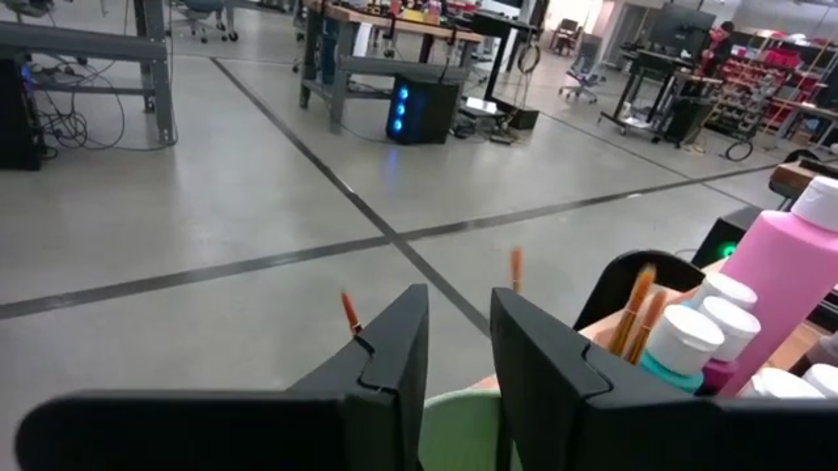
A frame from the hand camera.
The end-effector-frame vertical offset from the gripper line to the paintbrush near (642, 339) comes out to 0.067 m down.
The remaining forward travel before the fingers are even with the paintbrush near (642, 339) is 0.090 m.
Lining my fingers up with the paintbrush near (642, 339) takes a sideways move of 0.103 m right.
